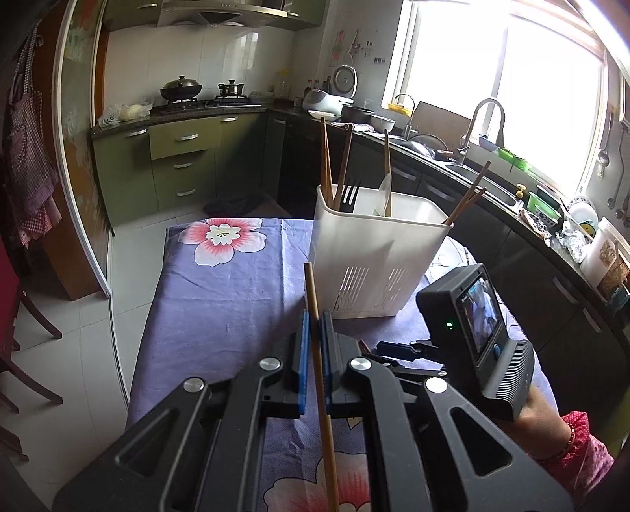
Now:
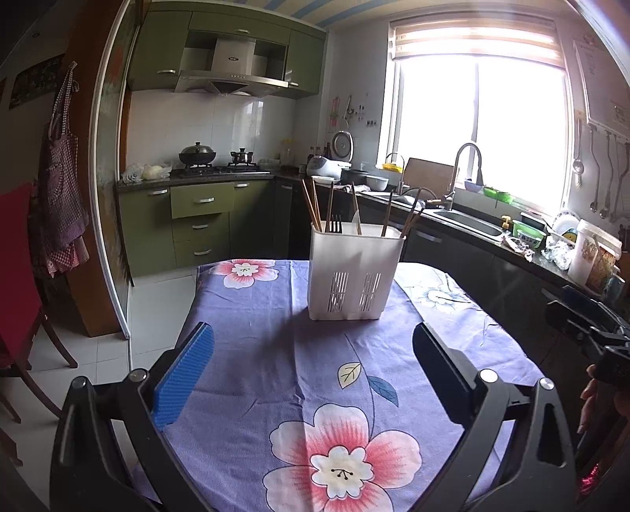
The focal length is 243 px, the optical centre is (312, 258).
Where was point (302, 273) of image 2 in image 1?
[297, 239]
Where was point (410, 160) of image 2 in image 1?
[421, 103]
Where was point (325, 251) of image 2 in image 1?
[340, 239]
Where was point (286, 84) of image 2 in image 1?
[284, 13]
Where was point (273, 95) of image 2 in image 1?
[270, 26]
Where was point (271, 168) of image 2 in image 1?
[264, 101]
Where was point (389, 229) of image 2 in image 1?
[424, 205]
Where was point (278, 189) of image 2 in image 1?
[270, 123]
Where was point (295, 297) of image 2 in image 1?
[288, 281]
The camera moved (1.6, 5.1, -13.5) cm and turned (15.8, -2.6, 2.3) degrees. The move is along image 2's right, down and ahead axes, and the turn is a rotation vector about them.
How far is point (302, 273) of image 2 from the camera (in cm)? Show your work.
Same point in image 1: (297, 239)
Lens distortion: small
Without the rotation = (297, 239) rotated by (-15.8, 2.6, -2.3) degrees = (309, 307)
Parallax in y = 307 - 273 = 34 px
Pixels from centre = 307 - 258 = 49 px
Depth = (focal length × move down - pixels from centre × move ahead) / parallax = (243 × 5.1 - 49 × (-13.5)) / 34 = (1239.3 - (-661.5)) / 34 = 1900.8 / 34 = 55.9 cm
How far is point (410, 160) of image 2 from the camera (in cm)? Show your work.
Same point in image 1: (421, 103)
Lens distortion: too large to triangulate
Estimated depth ≈ 151.9 cm
